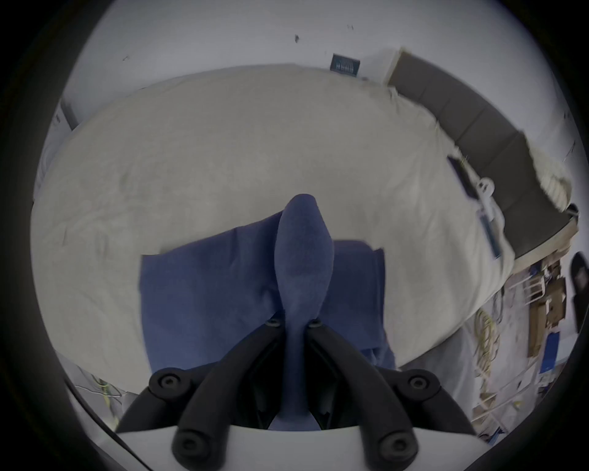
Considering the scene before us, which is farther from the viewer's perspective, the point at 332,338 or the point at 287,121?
the point at 287,121

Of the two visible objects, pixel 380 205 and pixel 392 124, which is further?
pixel 392 124

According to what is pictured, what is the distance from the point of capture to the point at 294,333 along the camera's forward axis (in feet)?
0.29

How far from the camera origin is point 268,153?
0.854ft

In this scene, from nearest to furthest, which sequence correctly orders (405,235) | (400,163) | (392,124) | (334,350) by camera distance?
(334,350) → (405,235) → (400,163) → (392,124)

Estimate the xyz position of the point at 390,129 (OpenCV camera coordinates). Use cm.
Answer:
(26.2, -29.3, 37.0)

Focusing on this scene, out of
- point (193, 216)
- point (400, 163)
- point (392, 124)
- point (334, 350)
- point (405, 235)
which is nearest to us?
point (334, 350)

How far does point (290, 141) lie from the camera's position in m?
0.28

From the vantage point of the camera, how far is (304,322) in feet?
0.31

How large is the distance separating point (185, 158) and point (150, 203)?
0.10 m

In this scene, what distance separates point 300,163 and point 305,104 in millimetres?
244

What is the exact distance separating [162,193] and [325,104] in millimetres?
441

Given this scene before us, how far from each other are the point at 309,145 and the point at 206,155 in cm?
17.8

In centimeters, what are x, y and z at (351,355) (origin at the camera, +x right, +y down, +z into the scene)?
(2.4, 5.1, 6.0)

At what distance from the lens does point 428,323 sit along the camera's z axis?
0.19 meters

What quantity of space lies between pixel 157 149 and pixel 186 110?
163 millimetres

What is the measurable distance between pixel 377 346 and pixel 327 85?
29.36 inches

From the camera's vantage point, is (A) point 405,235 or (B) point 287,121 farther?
(B) point 287,121

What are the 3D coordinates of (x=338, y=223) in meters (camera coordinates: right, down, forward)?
(0.057, -0.017, 0.225)

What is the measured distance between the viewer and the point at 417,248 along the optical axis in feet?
0.76

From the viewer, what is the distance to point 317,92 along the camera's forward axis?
41.4cm

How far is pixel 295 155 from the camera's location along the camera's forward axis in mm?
266

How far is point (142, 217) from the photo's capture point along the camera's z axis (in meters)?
0.18
